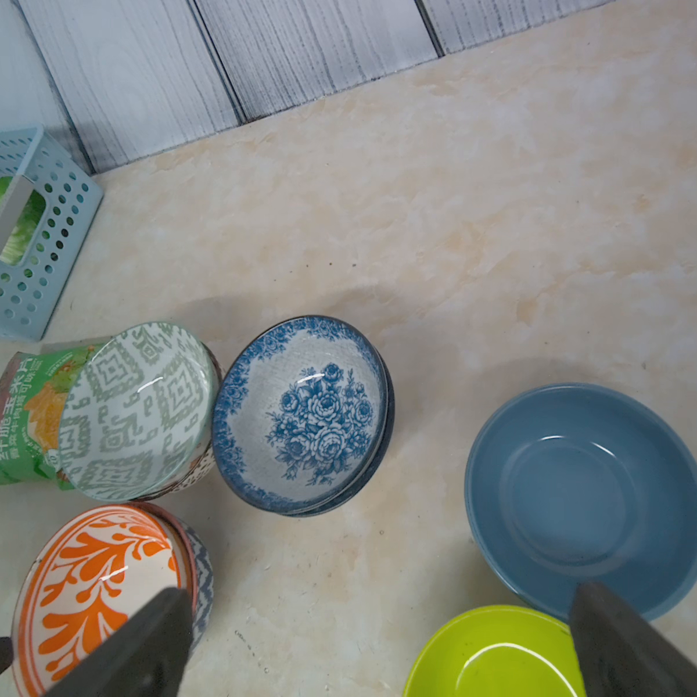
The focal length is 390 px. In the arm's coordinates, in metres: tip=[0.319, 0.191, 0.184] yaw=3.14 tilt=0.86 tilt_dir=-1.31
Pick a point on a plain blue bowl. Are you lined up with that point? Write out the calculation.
Plain blue bowl: at (587, 502)
Spot straight below the gripper: (454, 548)
Error right in the picture ≈ 0.080 m
Error up in the picture ≈ 0.025 m
Picture right, in the arm's axes = (cos(yaw), sin(yaw)) = (cos(3.14), sin(3.14)) = (-1.000, 0.002)
Picture up, in the arm's axes = (-sin(yaw), cos(yaw)) = (-0.002, -1.000)
Move = error right · picture right + error up · picture up = 0.080 · (-1.000, 0.002) + 0.025 · (-0.002, -1.000) = (-0.080, -0.025) m
Target = tip + move = (0.319, 0.191) + (-0.080, -0.025) = (0.239, 0.166) m
Distance to move = √((-0.080)² + (-0.025)²) = 0.084 m
Lined up (within 0.02 m)? 0.084 ≥ 0.02, so no
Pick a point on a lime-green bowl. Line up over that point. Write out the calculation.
Lime-green bowl: at (502, 649)
Spot straight below the gripper: (454, 548)
Error right in the picture ≈ 0.025 m
Error up in the picture ≈ -0.048 m
Picture right, in the arm's axes = (cos(yaw), sin(yaw)) = (cos(3.14), sin(3.14)) = (-1.000, 0.002)
Picture up, in the arm's axes = (-sin(yaw), cos(yaw)) = (-0.002, -1.000)
Move = error right · picture right + error up · picture up = 0.025 · (-1.000, 0.002) + (-0.048) · (-0.002, -1.000) = (-0.025, 0.048) m
Target = tip + move = (0.319, 0.191) + (-0.025, 0.048) = (0.294, 0.239) m
Distance to move = √((-0.025)² + 0.048²) = 0.054 m
Already lined up (within 0.02 m)? 0.054 ≥ 0.02, so no
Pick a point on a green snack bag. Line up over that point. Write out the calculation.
Green snack bag: at (18, 439)
Spot straight below the gripper: (454, 548)
Error right in the picture ≈ -0.348 m
Error up in the picture ≈ 0.070 m
Picture right, in the arm's axes = (cos(yaw), sin(yaw)) = (cos(3.14), sin(3.14)) = (-1.000, 0.002)
Picture up, in the arm's axes = (-sin(yaw), cos(yaw)) = (-0.002, -1.000)
Move = error right · picture right + error up · picture up = -0.348 · (-1.000, 0.002) + 0.070 · (-0.002, -1.000) = (0.348, -0.071) m
Target = tip + move = (0.319, 0.191) + (0.348, -0.071) = (0.667, 0.120) m
Distance to move = √(0.348² + (-0.071)²) = 0.355 m
Already lined up (within 0.02 m)? 0.355 ≥ 0.02, so no
